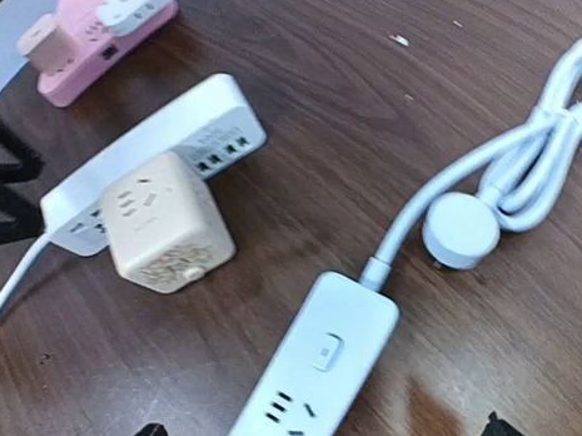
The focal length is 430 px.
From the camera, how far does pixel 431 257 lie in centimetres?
23.1

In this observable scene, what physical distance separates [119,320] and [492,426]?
247mm

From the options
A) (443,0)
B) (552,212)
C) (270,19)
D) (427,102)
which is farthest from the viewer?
(270,19)

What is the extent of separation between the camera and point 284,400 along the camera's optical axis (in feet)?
0.644

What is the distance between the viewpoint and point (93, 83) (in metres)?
0.367

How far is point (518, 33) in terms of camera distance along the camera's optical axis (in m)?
0.271

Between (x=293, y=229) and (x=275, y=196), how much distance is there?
26 mm

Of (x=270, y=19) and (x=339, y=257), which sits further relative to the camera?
(x=270, y=19)

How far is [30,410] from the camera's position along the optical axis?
10.27 inches

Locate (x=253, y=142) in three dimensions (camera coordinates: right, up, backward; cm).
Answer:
(-2.5, 5.0, -27.9)

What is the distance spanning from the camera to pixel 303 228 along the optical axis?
0.844 feet

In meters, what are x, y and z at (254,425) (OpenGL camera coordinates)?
(-0.019, -0.103, -0.195)

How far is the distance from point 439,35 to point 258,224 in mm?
194

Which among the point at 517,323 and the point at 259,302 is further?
the point at 259,302

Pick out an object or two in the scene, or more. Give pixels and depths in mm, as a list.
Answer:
- cube (158, 227): 216 mm

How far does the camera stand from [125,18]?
314 millimetres

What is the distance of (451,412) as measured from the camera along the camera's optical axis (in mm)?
197

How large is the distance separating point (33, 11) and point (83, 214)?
344 mm
